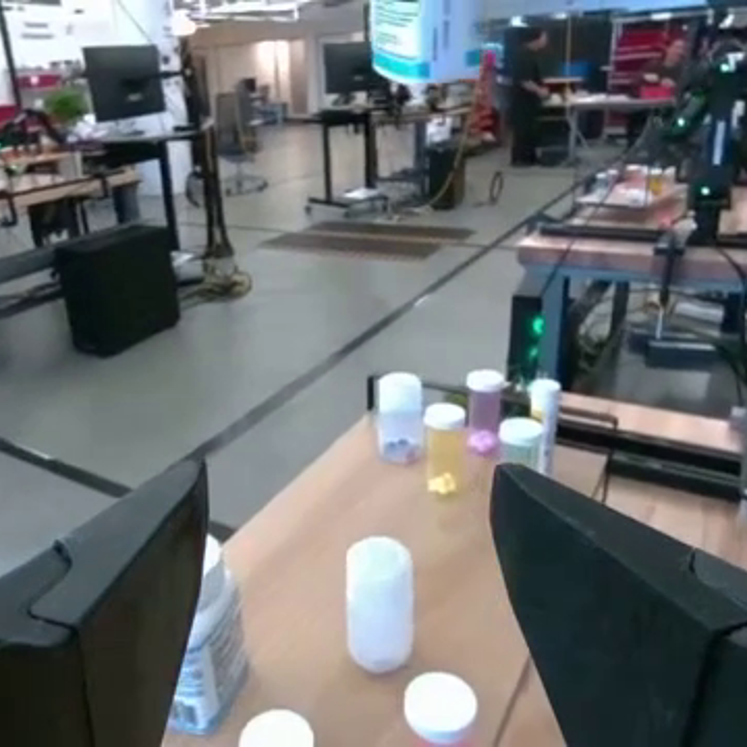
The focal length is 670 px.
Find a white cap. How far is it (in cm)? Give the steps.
Location: (436, 698)
Edges: (405, 708), (476, 708)
Apparent size = 476 - 405 = 71 px
Real size ≈ 2.5 cm
Distance from the camera = focal length * real size / apparent size = 670 * 2.5 / 71 = 23.6 cm
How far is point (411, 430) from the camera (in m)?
0.515
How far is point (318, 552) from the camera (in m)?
0.425
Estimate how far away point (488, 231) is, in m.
5.366
